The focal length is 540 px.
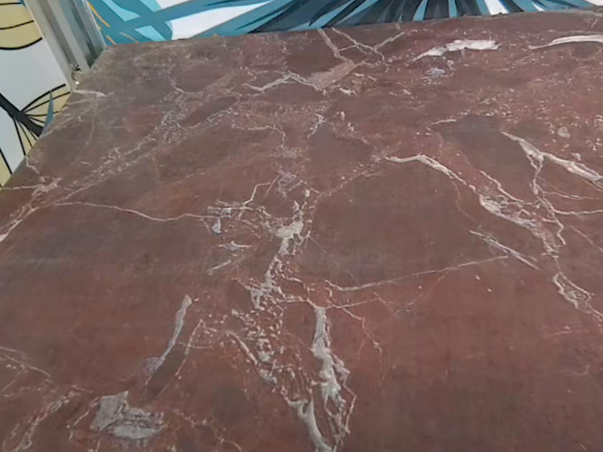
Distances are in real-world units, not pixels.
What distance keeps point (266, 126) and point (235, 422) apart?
179mm

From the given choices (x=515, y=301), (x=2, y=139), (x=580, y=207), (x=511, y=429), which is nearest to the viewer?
(x=511, y=429)

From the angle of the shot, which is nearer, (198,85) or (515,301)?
(515,301)

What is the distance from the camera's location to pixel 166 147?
34.1 cm

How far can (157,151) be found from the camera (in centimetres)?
34.1

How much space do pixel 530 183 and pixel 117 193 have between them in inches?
9.02

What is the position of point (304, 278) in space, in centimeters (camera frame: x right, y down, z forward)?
(0.2, 2.3, 25.5)

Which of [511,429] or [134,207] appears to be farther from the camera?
[134,207]

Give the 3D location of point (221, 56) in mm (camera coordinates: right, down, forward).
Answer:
(-61, -121, 404)

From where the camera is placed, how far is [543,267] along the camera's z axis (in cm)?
23.5

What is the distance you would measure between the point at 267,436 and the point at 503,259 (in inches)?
4.88

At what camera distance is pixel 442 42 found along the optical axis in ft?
1.199

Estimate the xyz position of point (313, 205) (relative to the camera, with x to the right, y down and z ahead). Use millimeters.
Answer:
(6, -11, 286)

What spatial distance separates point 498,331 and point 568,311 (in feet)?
0.099

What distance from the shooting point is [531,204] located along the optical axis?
26.0 cm

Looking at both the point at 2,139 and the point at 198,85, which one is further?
the point at 2,139

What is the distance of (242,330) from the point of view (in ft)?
0.797

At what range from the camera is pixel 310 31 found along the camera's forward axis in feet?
1.332

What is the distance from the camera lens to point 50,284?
0.281 m

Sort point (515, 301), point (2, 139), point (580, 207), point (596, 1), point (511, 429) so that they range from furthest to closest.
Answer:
point (2, 139)
point (596, 1)
point (580, 207)
point (515, 301)
point (511, 429)

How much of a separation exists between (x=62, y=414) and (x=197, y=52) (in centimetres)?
27.2

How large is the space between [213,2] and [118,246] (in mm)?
242

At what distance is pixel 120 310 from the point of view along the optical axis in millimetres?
263
